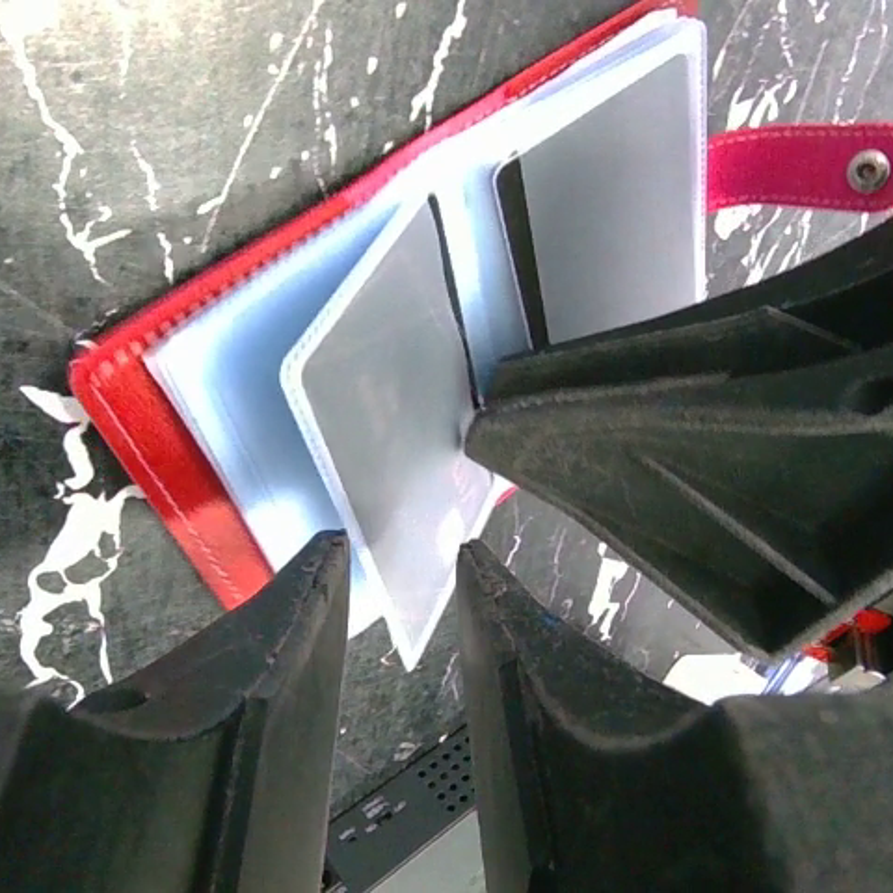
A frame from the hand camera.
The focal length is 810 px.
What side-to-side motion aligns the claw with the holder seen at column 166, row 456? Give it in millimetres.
Something like 42 millimetres left.
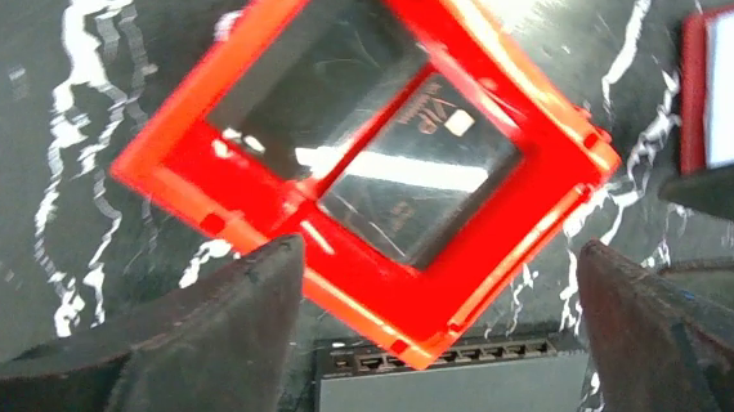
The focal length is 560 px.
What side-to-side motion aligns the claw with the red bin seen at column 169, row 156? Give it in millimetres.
Something like 90 millimetres left.
